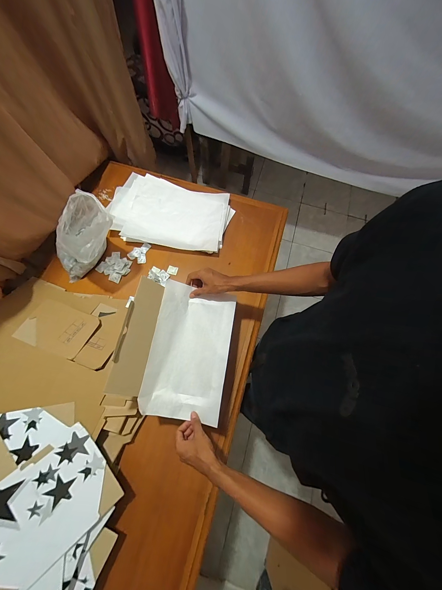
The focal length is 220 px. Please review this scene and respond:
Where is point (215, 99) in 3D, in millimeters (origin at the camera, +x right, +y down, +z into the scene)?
(-22, -790, 897)

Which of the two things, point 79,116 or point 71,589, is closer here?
point 71,589

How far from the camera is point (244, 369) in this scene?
2.289 ft

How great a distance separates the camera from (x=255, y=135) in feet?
3.24

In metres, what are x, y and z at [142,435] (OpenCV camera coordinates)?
(-0.221, 0.394, 0.623)

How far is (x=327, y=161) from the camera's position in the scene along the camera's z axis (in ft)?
3.20

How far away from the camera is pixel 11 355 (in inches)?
23.07

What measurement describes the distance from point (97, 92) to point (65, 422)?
3.117 ft

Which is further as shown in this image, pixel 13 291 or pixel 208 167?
pixel 208 167

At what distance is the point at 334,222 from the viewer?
67.55 inches

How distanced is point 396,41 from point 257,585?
215.7 centimetres

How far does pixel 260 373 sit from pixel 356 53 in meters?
0.94

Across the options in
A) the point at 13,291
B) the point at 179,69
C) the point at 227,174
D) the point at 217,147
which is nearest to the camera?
the point at 13,291

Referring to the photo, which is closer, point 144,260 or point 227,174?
point 144,260

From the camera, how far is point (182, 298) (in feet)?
2.04

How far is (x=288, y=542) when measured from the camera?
0.34m

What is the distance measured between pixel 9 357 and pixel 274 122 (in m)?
1.22

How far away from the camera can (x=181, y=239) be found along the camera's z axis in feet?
2.62

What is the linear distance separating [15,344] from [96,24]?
2.867 ft

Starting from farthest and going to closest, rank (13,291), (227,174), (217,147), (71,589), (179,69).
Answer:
1. (227,174)
2. (217,147)
3. (179,69)
4. (13,291)
5. (71,589)

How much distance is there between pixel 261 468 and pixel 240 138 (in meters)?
1.71

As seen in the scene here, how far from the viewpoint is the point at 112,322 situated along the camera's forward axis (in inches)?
26.78

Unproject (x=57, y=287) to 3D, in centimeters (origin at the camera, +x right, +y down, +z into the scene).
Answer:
(-54.2, -2.5, 73.3)
